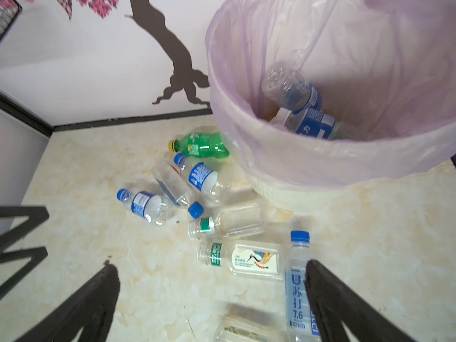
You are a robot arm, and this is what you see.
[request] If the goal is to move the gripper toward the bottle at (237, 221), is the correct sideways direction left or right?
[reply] right
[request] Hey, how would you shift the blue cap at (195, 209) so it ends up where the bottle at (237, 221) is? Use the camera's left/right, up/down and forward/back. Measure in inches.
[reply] right by 3.6, down by 0.9, back by 0.1
